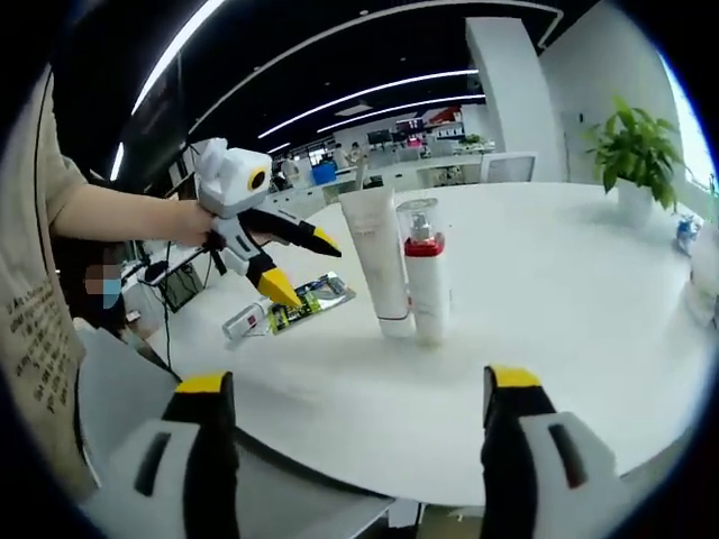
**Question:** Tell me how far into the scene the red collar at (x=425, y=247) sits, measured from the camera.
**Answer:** approx. 8.5 inches

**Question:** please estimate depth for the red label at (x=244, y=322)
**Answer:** approx. 15.1 inches

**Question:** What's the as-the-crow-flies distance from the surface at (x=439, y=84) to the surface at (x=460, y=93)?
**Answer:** approx. 21.6 inches

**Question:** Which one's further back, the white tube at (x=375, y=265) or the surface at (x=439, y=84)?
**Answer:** the surface at (x=439, y=84)

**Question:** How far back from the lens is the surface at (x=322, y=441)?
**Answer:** approx. 7.3 inches

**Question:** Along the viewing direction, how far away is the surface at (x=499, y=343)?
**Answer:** approx. 9.3 inches

